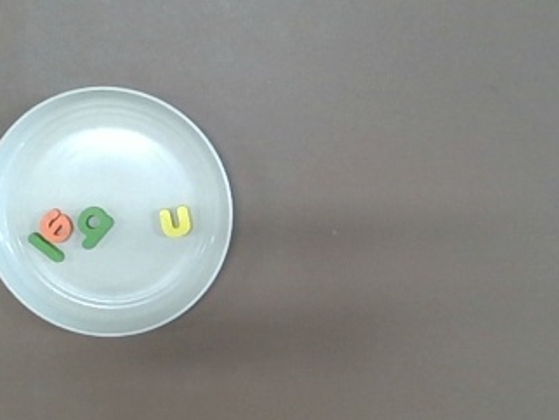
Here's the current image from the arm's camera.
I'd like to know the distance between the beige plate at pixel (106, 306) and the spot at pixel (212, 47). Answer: 22.4 cm
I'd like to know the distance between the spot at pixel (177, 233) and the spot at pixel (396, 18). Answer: 23.9 cm
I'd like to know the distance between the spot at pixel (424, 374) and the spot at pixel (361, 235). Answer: 13.3 cm
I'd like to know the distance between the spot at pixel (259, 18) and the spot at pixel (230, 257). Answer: 19.1 cm
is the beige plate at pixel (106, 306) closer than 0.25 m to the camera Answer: no
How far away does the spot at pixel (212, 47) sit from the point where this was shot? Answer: 52.6 cm
